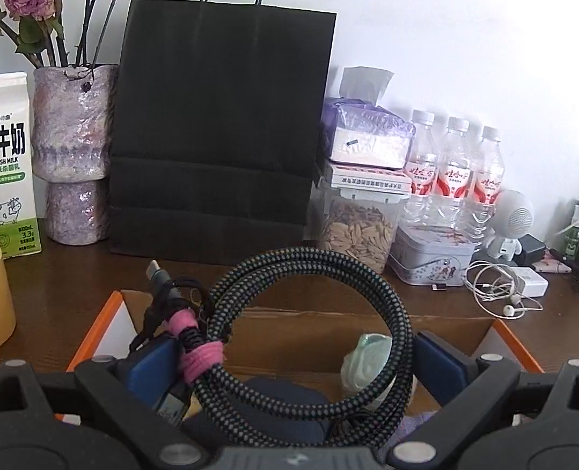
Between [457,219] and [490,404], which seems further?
[457,219]

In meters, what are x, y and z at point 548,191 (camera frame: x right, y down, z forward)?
(0.492, -0.084, 0.646)

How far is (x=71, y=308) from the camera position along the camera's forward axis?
37.3 centimetres

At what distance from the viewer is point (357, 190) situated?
18.75 inches

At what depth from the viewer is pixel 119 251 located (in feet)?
1.65

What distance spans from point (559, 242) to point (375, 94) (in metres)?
0.52

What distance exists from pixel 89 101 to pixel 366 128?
0.34 meters

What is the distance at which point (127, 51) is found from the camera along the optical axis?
418 mm

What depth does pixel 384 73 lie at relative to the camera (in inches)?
17.25

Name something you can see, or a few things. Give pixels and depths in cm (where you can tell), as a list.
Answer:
- braided cable coil (301, 336)
- open box (511, 336): 29.8 cm

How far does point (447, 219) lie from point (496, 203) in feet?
0.35

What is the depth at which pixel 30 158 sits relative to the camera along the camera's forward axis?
0.42 metres

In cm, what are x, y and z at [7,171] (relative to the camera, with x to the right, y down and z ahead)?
(-34.7, -7.8, 39.9)

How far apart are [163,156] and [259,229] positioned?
0.15 meters

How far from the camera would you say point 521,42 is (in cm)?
53.8

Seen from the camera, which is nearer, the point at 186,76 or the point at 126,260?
the point at 186,76

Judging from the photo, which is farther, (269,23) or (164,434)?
(269,23)

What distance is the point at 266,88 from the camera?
17.52 inches
